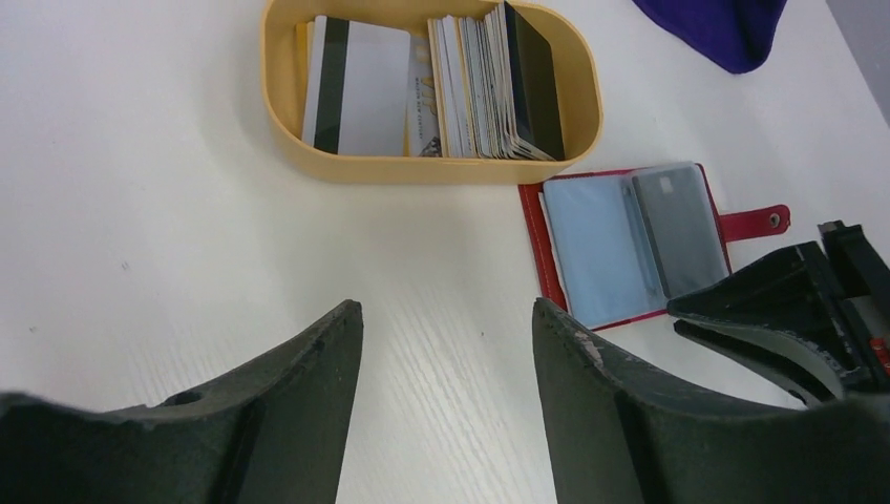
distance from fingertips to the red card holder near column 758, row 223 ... 295 mm.
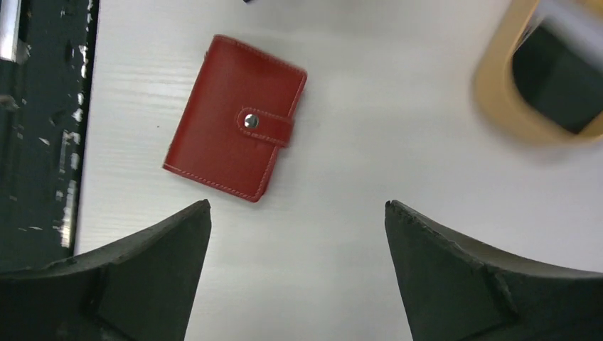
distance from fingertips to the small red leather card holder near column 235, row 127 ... 90 mm.
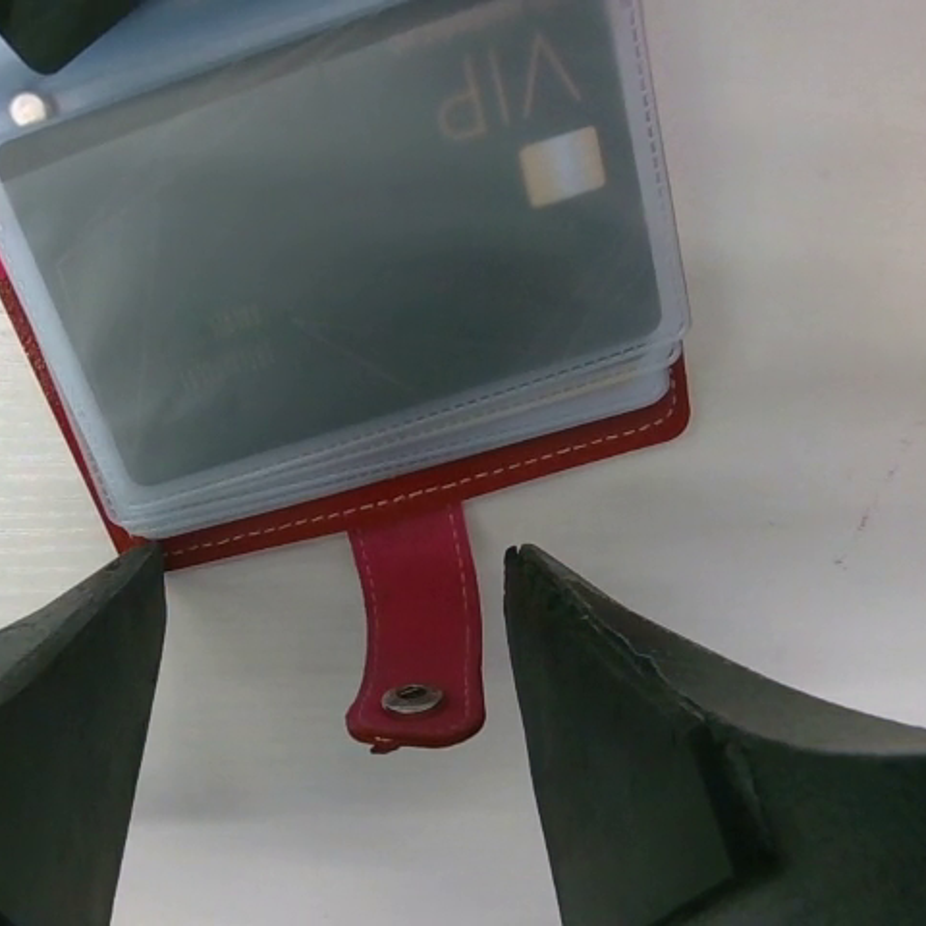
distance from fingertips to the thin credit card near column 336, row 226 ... 60 mm.
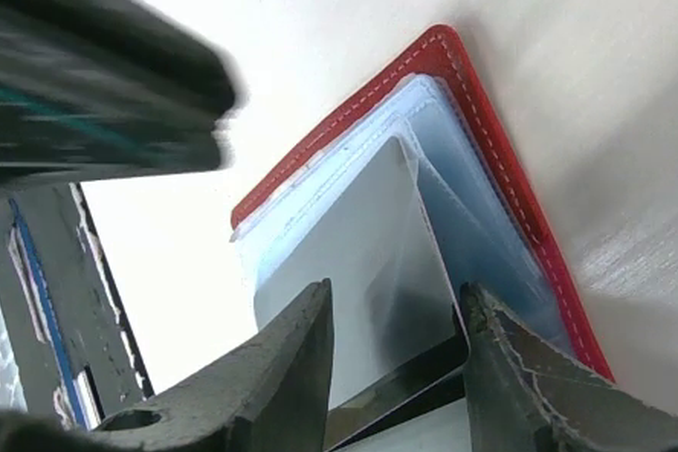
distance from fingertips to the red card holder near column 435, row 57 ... 58 mm.
